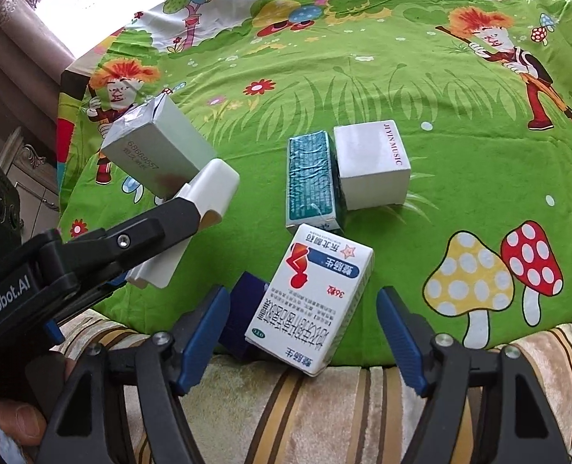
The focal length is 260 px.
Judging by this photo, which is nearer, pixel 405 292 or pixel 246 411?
pixel 246 411

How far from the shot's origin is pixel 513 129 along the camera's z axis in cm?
14.4

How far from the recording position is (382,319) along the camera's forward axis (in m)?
0.106

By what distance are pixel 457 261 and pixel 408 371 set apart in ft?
0.311

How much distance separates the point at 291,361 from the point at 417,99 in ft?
0.747

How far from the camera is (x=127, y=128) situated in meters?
0.151

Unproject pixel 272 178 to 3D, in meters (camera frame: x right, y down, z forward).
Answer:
(-0.011, -0.043, 0.202)

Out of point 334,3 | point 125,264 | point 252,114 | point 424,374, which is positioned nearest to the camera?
point 424,374

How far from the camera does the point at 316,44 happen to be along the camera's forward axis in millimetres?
272

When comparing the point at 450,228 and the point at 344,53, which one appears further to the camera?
the point at 344,53

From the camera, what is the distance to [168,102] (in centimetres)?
15.6

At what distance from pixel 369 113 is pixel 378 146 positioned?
0.274 feet

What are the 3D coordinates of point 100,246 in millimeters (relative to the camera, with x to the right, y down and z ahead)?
(-67, 6, 74)

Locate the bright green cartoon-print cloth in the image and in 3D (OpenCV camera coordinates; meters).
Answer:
[383,87], at (0.092, -0.138, 0.203)

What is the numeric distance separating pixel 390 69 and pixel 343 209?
17.7 centimetres

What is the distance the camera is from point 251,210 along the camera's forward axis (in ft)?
0.647

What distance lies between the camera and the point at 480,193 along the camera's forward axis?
0.141m

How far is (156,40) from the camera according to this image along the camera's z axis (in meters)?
0.351
